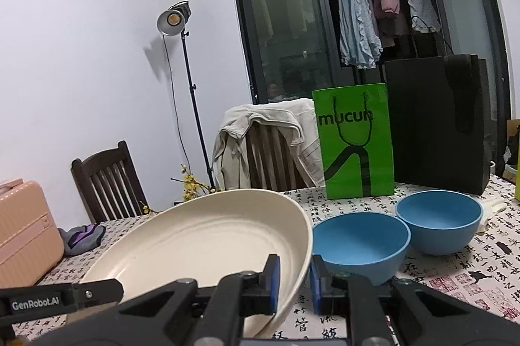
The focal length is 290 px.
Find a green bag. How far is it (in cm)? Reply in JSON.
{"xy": [351, 115], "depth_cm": 63.7}
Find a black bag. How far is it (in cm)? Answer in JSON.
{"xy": [438, 98], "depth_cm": 58.8}
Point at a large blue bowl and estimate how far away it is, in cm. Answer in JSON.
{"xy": [364, 243], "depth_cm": 45.4}
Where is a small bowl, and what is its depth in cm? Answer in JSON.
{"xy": [443, 221], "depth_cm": 47.6}
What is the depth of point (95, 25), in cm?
96.5
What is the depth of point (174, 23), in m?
1.451
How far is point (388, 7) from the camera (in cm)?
217.8
